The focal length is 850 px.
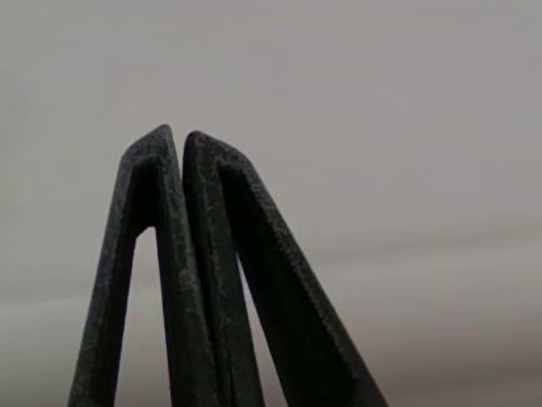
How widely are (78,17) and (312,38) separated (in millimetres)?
83

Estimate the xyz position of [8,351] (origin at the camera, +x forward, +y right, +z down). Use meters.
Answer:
(0.218, -0.070, 0.040)

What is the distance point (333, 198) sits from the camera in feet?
0.866

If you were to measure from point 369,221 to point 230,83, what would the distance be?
6.6cm

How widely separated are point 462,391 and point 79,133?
0.139m

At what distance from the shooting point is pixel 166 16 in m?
0.297

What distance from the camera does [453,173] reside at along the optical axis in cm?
27.5

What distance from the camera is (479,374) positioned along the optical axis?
0.831 ft

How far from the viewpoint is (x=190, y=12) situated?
0.980 feet

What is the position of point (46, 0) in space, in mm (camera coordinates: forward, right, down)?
(294, -81, -73)

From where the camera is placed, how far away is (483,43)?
1.003ft

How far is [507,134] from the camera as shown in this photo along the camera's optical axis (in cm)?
28.6

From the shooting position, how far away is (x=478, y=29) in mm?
309

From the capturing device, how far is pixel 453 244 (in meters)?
0.260

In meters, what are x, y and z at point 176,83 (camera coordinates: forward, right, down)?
(0.280, -0.032, -0.040)
